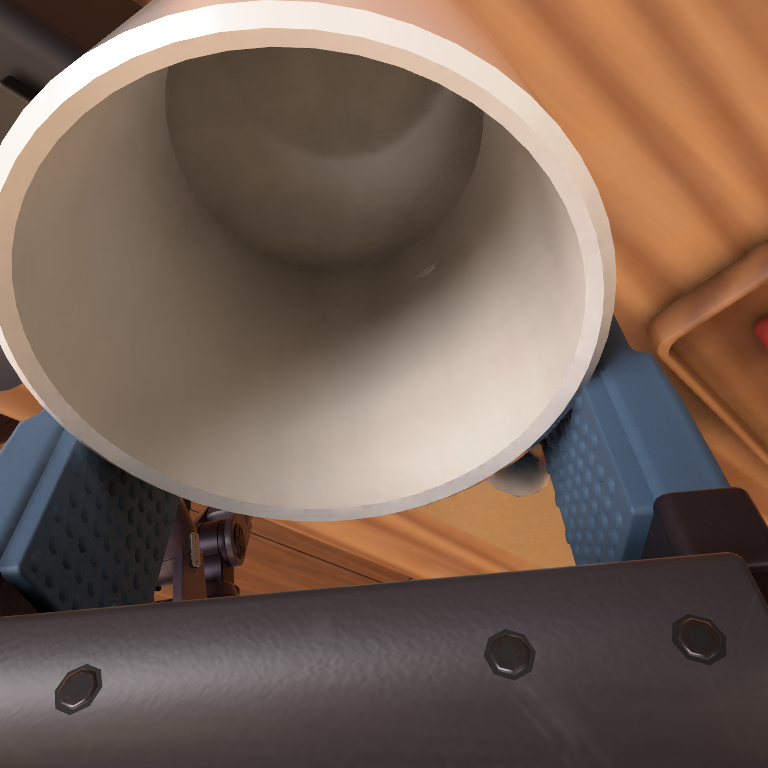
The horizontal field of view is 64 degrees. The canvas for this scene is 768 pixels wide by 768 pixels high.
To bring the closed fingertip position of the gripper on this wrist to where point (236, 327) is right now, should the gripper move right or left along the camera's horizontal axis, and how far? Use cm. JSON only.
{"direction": "left", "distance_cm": 2.6}

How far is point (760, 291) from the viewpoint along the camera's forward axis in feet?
1.584

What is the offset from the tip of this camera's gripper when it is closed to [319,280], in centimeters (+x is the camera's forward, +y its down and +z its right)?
(3.6, -2.7, -0.9)

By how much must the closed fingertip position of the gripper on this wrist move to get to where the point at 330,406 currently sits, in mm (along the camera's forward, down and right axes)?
(2, 5, -4)

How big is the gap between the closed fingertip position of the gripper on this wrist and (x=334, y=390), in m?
0.007

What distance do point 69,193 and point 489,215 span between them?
8.4 centimetres

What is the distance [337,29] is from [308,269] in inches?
4.38

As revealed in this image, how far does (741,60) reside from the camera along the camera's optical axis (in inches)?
14.77

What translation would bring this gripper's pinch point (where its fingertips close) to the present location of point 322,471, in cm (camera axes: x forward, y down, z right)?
(-1.0, 1.8, -0.4)

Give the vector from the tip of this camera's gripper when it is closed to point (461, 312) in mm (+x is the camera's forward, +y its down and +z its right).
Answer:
(4, -15, 25)

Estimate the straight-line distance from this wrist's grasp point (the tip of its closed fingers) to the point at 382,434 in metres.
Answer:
0.014

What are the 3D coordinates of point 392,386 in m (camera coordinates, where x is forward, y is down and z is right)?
(0.134, 0.001, 0.002)

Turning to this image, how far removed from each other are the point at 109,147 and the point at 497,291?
0.250ft

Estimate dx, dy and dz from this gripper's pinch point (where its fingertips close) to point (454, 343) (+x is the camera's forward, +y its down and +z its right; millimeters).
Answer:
(0, -8, 23)

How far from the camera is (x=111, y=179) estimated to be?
112 mm

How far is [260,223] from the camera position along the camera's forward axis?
0.161 metres

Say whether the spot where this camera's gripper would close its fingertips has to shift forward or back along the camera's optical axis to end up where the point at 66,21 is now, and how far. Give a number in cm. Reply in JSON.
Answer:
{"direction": "forward", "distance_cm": 14.5}

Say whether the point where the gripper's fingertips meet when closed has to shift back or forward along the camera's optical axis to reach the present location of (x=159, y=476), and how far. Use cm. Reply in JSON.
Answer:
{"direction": "back", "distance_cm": 2.5}

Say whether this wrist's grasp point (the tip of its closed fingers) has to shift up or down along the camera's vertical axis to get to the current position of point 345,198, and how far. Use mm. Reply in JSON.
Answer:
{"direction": "up", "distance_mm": 47}

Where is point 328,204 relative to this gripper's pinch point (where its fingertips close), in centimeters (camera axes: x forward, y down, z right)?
(2.7, -4.6, -0.6)
